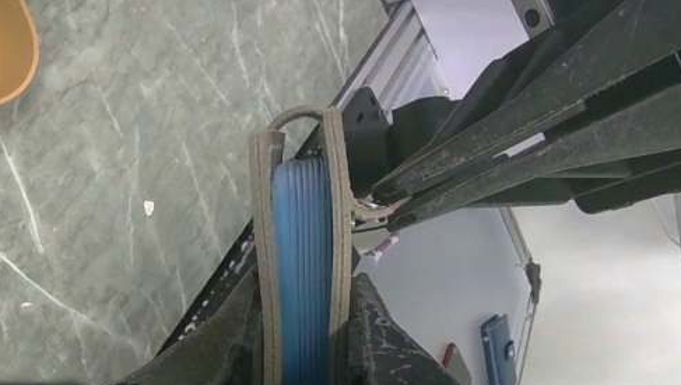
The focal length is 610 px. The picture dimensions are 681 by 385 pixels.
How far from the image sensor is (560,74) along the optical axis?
5.84 inches

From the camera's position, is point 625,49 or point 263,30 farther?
point 263,30

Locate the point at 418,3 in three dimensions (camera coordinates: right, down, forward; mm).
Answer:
(101, -243, 781)

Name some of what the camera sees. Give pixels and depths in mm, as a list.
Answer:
- case (305, 214): 109 mm

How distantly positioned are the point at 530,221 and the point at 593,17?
88.9 cm

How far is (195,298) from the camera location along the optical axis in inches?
17.24

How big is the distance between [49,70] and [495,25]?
562mm

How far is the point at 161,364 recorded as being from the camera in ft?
0.28

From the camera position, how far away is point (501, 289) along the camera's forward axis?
923 millimetres

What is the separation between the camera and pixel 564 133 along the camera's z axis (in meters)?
0.15

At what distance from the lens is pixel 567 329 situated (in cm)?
110.2

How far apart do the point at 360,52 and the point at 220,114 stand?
0.24 metres

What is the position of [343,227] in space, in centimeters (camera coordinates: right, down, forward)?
(0.1, 0.6, 11.0)

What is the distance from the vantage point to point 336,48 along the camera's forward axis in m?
0.63

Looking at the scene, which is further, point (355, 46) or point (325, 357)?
point (355, 46)

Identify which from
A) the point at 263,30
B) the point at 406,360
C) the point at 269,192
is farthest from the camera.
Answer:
the point at 263,30

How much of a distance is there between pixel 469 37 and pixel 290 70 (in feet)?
1.07

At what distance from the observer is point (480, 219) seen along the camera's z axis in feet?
2.91
